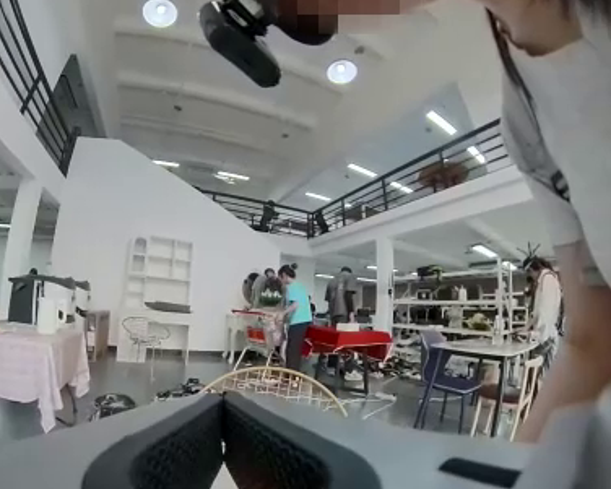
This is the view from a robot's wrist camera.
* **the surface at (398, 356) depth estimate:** 14.1 feet.
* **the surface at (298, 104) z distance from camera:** 18.6 feet.
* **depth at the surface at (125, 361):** 7.9 feet.
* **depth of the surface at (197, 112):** 17.2 feet.
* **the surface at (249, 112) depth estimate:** 18.3 feet.
